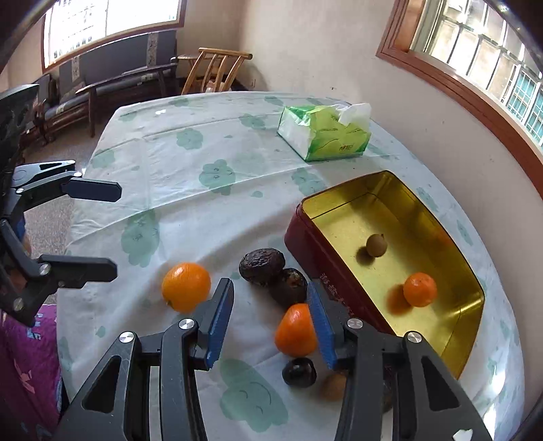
**Which one is closer up, the spot at (414, 234) or the small brown fruit at (376, 244)?**
small brown fruit at (376, 244)

**Which one is closer up, the small dark round fruit at (299, 371) or the round table at (204, 142)?**
small dark round fruit

**Which one is closer up, the mandarin at (420, 288) or the spot at (234, 139)?**
mandarin at (420, 288)

**Which one is closer up, the red toffee tin at (326, 271) or the green tissue pack at (326, 134)?**
red toffee tin

**Which one is closer up, the spot at (371, 269) or the spot at (124, 124)?**
spot at (371, 269)

